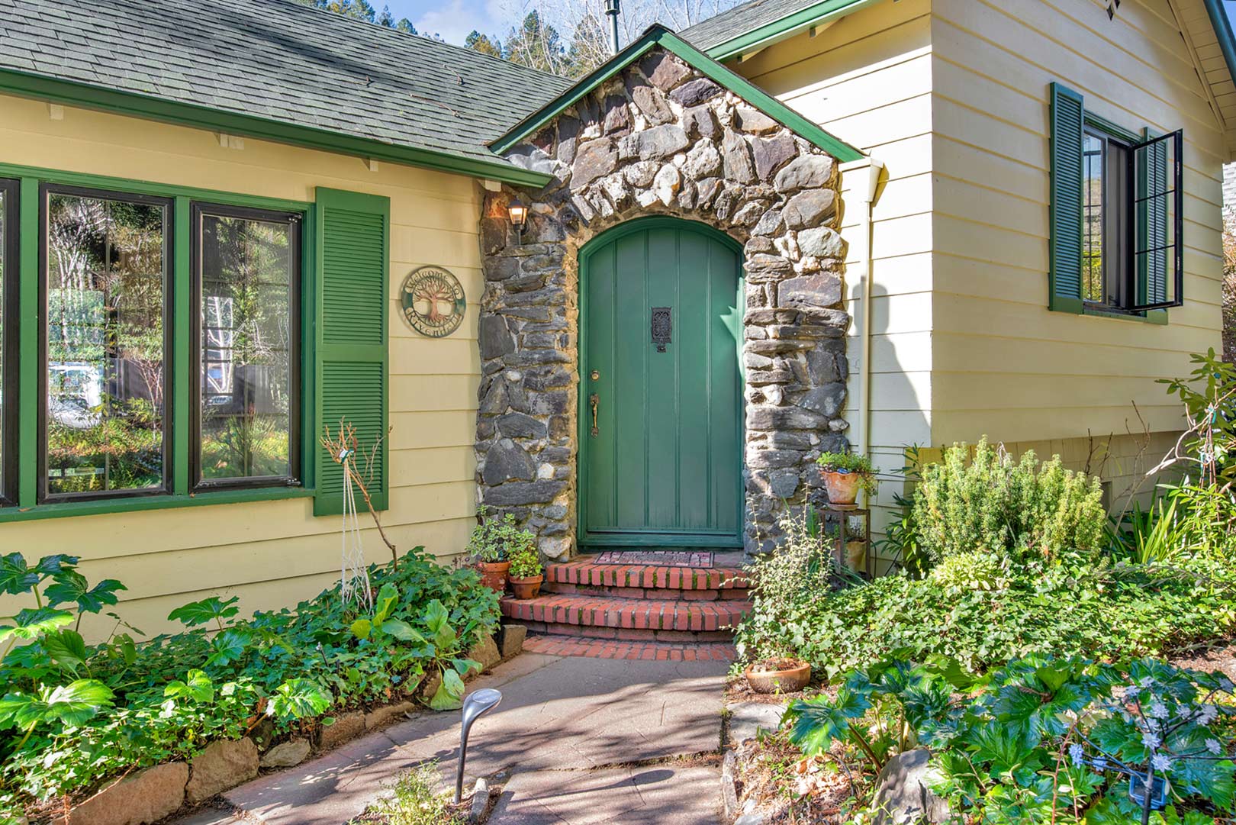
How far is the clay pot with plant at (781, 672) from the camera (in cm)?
361.5
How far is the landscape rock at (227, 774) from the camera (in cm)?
301.8
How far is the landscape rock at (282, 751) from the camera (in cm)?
321.5
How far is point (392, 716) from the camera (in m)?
3.607
